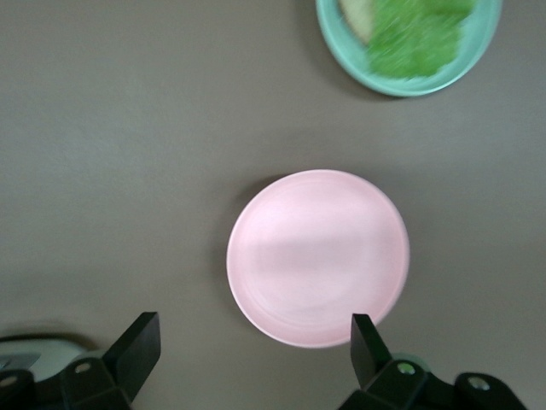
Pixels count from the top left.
The real width of the pink plate @ x=318, y=256 is roughly 20.4cm.
The pink plate @ x=318, y=256 appears at a camera distance of 37.9cm.
